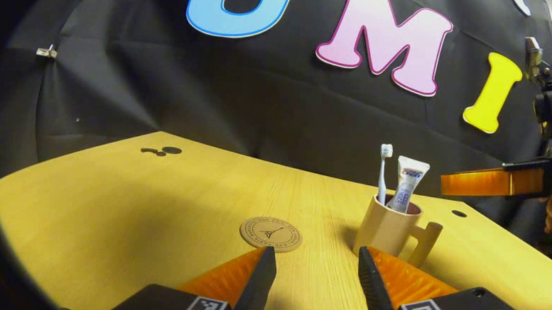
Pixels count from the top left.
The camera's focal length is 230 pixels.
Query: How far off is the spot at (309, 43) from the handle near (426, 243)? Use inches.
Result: I get 21 in.
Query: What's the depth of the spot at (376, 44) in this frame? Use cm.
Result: Somewhere near 48 cm.
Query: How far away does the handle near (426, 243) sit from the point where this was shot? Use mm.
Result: Somewhere near 230 mm.
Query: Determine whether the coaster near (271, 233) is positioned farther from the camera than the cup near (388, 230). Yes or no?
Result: Yes
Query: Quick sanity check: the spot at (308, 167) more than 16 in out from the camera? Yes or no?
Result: Yes
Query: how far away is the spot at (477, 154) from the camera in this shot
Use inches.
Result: The camera is 21 in from the spot at (477, 154).
